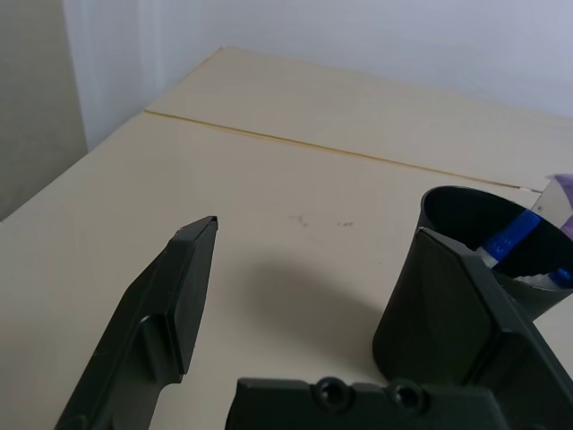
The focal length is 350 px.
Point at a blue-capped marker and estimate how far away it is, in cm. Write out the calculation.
Location: (510, 238)
Edges: (490, 255), (533, 212)
Apparent span = √((533 - 490)² + (255 - 212)²) = 61 px
Real span ≈ 3.3 cm
Distance from the camera = focal length × real span / apparent span = 350 × 3.3 / 61 = 18.9 cm
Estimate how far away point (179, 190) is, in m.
0.36
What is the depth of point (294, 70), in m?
0.79
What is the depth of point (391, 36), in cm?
85.0
